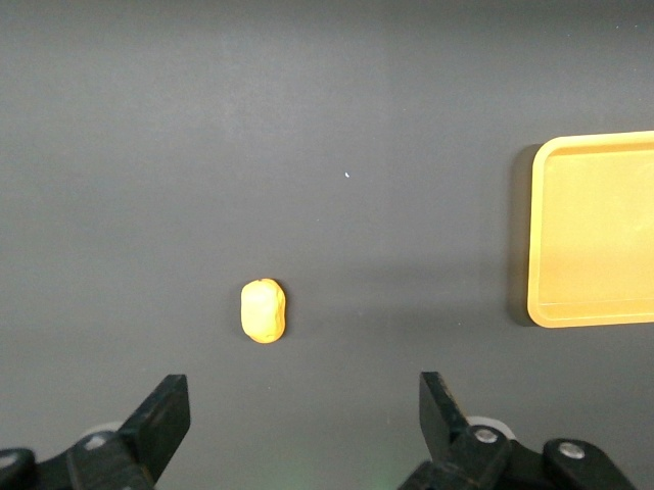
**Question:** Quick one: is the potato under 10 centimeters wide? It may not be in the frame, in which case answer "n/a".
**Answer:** Yes

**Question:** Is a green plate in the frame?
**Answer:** No

